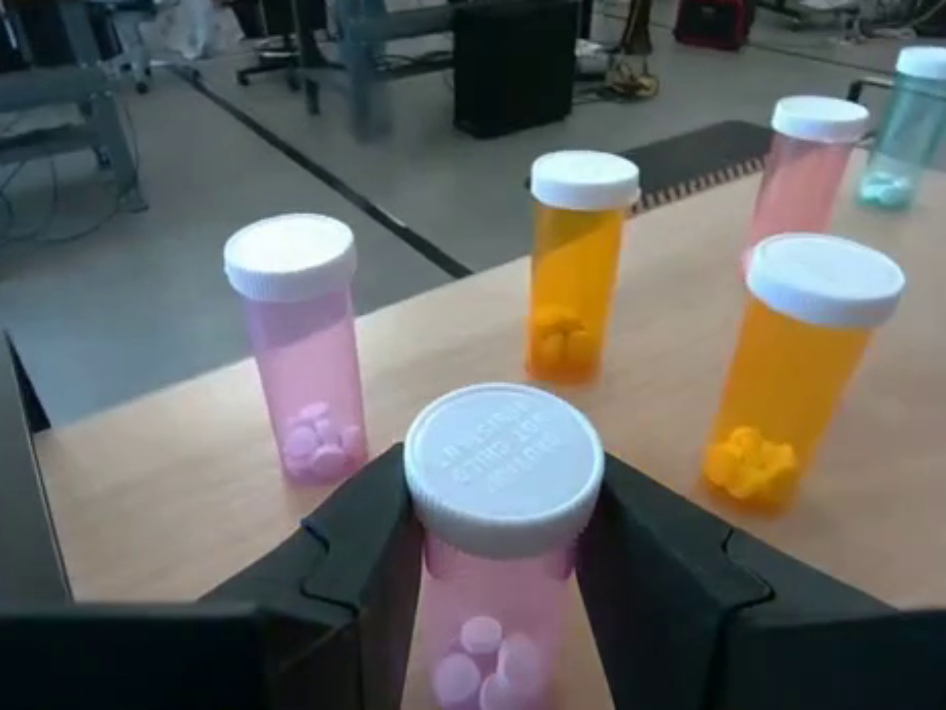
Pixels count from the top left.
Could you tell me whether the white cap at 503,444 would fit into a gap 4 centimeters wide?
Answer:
yes
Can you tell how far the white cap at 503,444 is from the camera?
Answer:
9.0 centimeters
